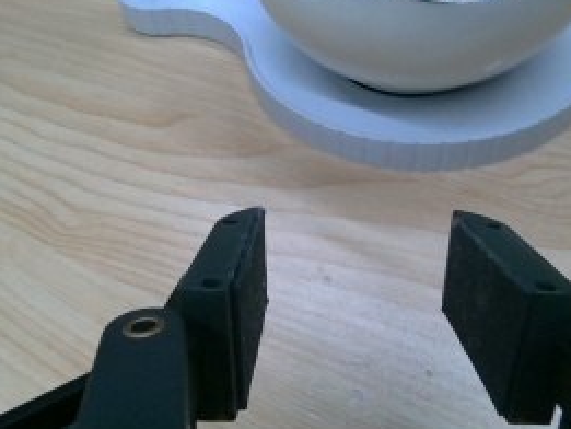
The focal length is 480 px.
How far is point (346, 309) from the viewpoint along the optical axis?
0.517ft

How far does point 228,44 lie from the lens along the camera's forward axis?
257 millimetres

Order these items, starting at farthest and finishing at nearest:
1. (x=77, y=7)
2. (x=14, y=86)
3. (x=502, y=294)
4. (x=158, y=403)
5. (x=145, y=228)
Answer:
(x=77, y=7), (x=14, y=86), (x=145, y=228), (x=502, y=294), (x=158, y=403)

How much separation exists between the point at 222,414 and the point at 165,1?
24.9cm

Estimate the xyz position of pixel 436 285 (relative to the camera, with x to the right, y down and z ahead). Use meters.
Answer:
(0.052, 0.024, 0.158)

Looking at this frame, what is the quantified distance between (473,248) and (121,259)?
137 mm

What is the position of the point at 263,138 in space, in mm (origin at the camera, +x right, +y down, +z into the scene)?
(-9, -33, 212)

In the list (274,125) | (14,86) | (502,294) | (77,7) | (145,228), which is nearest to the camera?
(502,294)

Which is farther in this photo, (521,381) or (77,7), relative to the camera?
(77,7)

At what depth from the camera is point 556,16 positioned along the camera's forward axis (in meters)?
0.15

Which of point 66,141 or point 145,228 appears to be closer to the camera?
point 145,228

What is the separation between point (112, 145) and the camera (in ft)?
0.73

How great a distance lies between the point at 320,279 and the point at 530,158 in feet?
0.33

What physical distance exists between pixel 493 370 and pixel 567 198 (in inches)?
4.77

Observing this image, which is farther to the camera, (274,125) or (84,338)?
(274,125)

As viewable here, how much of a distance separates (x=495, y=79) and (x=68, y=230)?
0.18m

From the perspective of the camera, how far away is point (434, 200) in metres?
0.18

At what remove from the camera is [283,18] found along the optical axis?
17.1cm

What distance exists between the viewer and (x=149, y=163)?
213 millimetres

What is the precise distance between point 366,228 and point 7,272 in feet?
0.45

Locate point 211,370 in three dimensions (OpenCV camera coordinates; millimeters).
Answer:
(-12, 25, 77)

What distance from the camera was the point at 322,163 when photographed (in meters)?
0.20

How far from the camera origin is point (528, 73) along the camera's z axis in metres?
0.20
